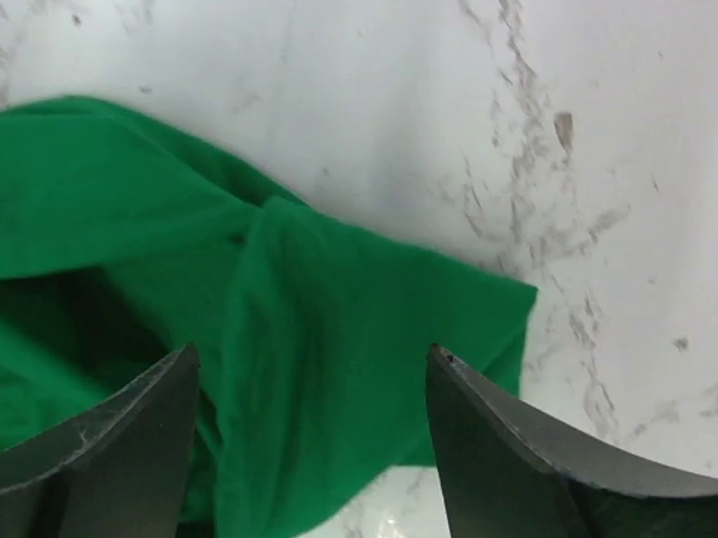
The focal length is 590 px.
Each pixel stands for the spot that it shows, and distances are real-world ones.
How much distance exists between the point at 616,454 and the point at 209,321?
16.2 centimetres

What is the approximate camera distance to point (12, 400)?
0.744 ft

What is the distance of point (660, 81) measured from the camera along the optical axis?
0.233 m

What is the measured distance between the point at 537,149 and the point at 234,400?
14.8 centimetres

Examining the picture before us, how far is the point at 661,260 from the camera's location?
23.5 centimetres

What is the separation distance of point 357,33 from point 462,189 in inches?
2.87

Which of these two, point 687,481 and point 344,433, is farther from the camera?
point 344,433

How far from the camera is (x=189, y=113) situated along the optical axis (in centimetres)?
22.8

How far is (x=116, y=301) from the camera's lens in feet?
0.706

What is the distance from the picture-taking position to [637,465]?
7.9 centimetres

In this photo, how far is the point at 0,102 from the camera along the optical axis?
22.6 cm

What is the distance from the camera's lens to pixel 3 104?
226 mm

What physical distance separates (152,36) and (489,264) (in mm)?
160

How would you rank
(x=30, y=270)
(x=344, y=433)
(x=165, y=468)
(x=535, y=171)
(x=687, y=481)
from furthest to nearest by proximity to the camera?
(x=535, y=171) → (x=344, y=433) → (x=30, y=270) → (x=165, y=468) → (x=687, y=481)

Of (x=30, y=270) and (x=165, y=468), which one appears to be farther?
(x=30, y=270)

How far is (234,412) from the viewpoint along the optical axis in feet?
0.629

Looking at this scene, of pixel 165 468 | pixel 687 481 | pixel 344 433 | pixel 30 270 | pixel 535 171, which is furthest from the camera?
pixel 535 171

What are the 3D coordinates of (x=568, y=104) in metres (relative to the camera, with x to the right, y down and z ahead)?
(0.080, -0.063, 0.232)

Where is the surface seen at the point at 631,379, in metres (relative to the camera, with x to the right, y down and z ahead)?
(0.107, 0.044, 0.236)

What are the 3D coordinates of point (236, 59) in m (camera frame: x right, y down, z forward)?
(-0.048, -0.082, 0.228)

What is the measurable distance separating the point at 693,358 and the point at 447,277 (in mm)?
107

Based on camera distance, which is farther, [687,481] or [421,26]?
[421,26]

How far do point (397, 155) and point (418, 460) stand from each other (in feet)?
0.390
